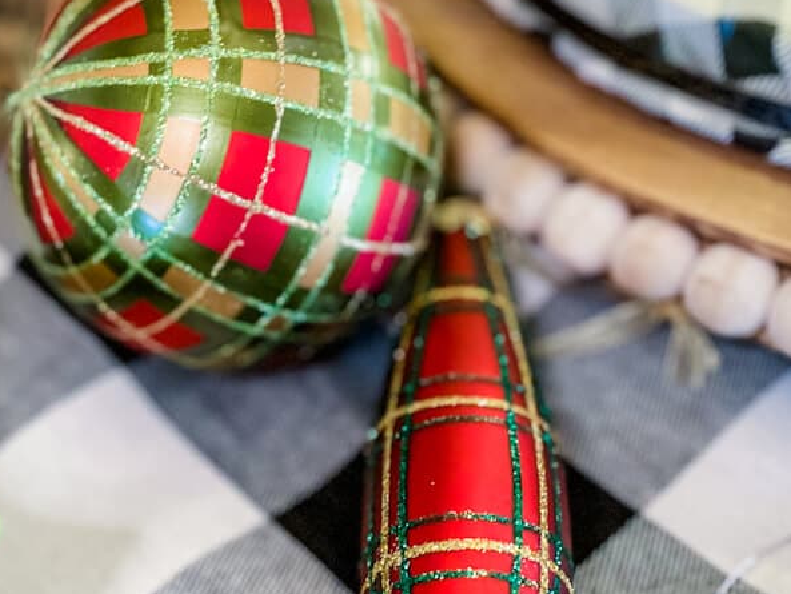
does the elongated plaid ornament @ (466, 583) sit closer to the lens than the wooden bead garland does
Yep.
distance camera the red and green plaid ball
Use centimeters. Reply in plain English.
Maybe 34.3 cm.
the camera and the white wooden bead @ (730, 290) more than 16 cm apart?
Yep.
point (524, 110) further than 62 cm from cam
Nope.
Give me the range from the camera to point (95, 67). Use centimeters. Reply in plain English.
Roughly 34.5 cm from the viewpoint.
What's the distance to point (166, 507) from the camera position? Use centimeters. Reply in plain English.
The camera is 38.9 cm from point (166, 507).
